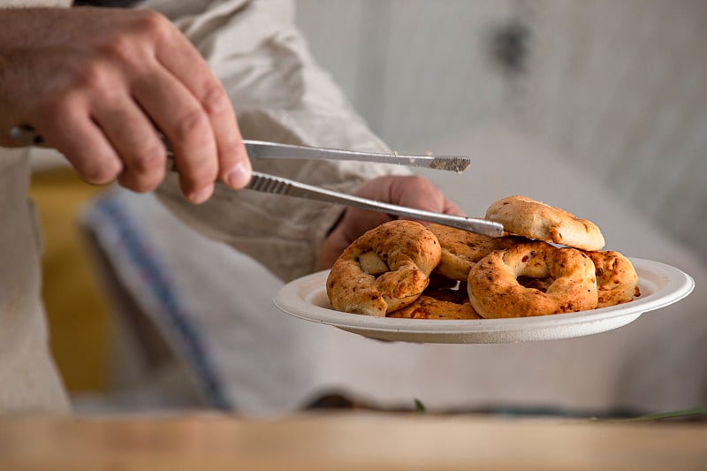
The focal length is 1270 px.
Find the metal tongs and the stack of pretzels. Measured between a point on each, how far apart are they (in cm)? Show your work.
Metal tongs: at (331, 196), depth ~ 66.7 cm
Stack of pretzels: at (482, 268), depth ~ 71.3 cm
Difference across the image ~ 9.3 cm
Depth difference = 71.3 - 66.7 = 4.6 cm
Distance = sqrt(difference across the image**2 + depth difference**2) = sqrt(9.3**2 + 4.6**2) = 10.4 cm
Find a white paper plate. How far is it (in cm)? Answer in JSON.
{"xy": [490, 329], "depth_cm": 66.4}
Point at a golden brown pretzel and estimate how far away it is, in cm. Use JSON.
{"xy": [533, 264], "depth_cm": 73.0}
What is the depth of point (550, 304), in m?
0.69
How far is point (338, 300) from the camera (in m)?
0.72
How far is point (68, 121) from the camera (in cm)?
68.4
